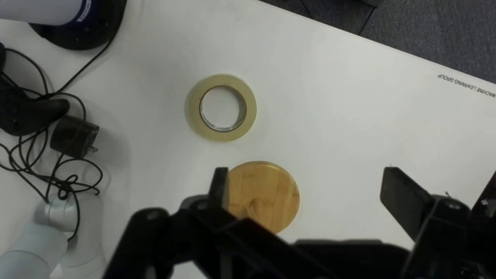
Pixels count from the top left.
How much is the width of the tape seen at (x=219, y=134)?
approximately 11.9 cm
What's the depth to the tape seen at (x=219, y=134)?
approximately 51.3 cm
